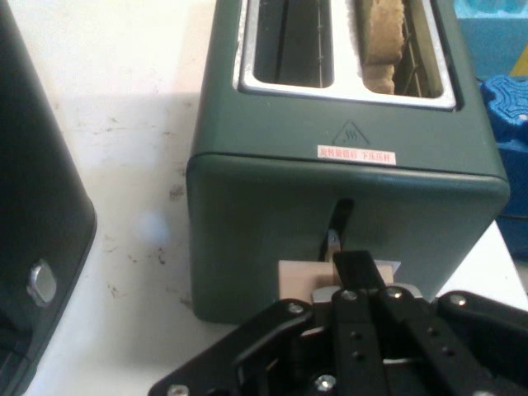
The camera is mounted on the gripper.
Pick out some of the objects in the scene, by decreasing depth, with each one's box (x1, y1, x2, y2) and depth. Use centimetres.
- blue plastic crate: [455, 0, 528, 79], 103.3 cm
- bread slice: [363, 64, 394, 95], 21.5 cm
- bread slice: [356, 0, 404, 65], 20.3 cm
- green toaster: [186, 0, 509, 323], 19.0 cm

